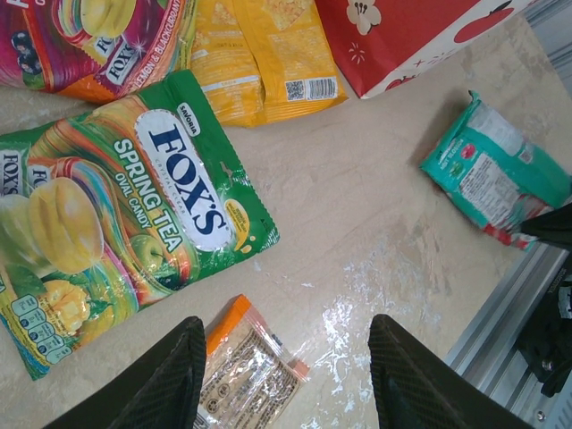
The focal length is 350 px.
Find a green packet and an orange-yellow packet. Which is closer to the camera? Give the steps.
Green packet: pixel (141, 205), depth ≈ 20.6 cm
Orange-yellow packet: pixel (263, 66), depth ≈ 26.9 cm
Compare the depths: 20.6 < 26.9
Closer: green packet
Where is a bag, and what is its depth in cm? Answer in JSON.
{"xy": [386, 42], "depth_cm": 27.8}
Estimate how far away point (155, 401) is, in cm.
6.6
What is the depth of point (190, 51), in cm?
25.5
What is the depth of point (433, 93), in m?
0.376
